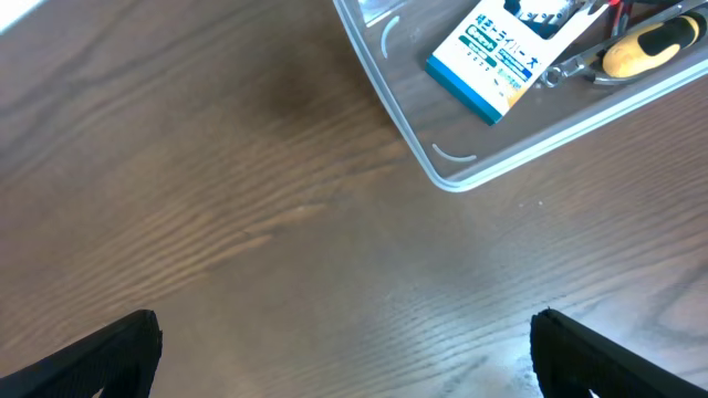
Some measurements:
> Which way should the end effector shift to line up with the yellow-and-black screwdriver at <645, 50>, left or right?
Right
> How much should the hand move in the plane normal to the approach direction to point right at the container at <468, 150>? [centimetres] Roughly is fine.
10 centimetres right, 3 centimetres down
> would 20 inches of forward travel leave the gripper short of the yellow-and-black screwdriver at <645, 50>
No
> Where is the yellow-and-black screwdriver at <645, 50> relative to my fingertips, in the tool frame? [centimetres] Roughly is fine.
21 centimetres right, 6 centimetres up, 20 centimetres forward
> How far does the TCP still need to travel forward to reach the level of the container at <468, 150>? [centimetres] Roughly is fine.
23 centimetres
